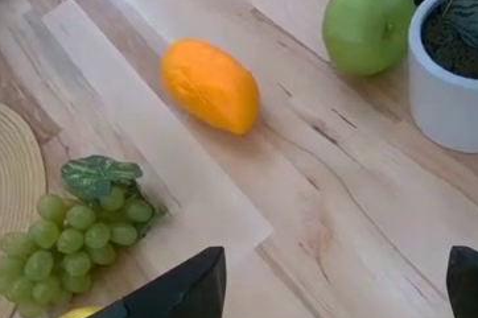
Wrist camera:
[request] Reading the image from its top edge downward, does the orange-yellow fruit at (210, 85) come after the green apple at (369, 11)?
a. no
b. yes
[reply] b. yes
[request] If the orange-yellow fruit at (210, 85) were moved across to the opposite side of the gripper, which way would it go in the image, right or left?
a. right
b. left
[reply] a. right
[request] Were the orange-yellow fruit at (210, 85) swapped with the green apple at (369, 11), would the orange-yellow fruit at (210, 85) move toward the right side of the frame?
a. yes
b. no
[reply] a. yes
